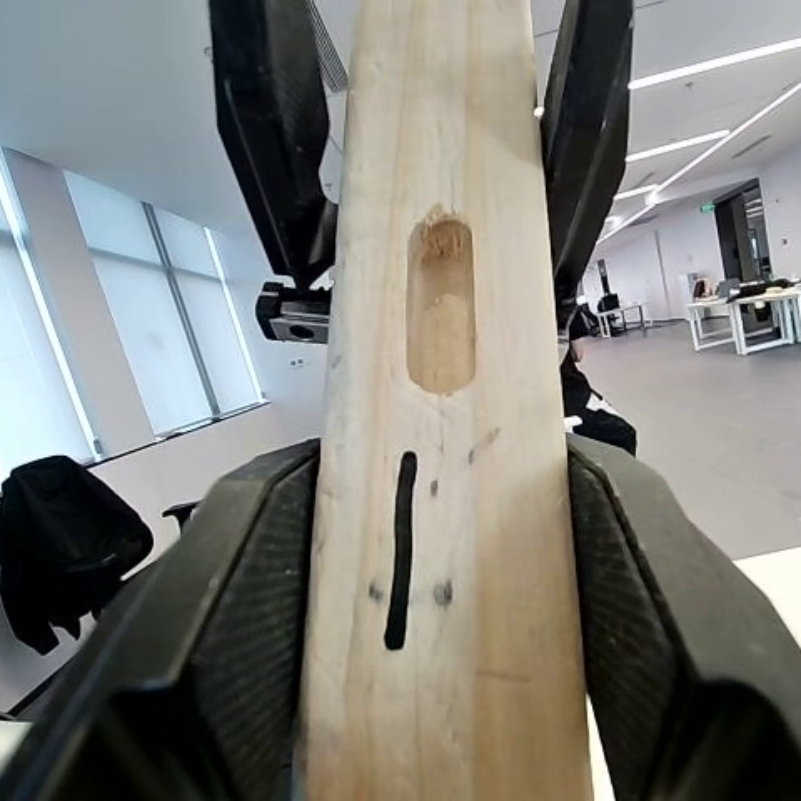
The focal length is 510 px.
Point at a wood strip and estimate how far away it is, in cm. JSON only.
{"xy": [463, 708], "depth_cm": 6.9}
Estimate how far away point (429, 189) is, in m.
0.099
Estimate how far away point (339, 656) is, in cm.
7.1
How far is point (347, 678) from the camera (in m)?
0.071
